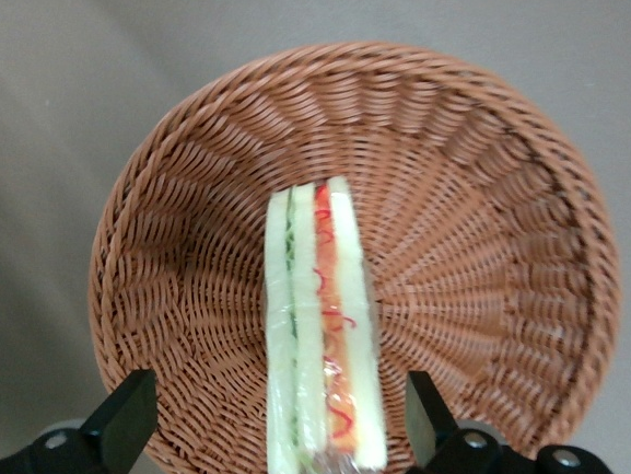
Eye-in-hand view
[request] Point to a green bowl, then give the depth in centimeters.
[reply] I can't find the green bowl in this picture.
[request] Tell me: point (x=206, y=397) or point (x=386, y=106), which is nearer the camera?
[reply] Point (x=386, y=106).
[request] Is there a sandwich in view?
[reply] Yes.
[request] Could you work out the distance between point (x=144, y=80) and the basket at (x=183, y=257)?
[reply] 11.3 cm.
